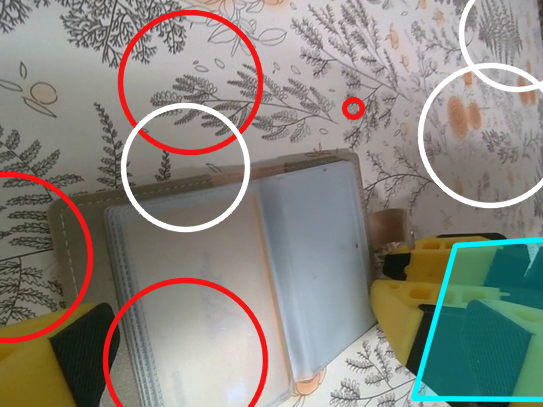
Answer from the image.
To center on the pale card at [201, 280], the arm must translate left.
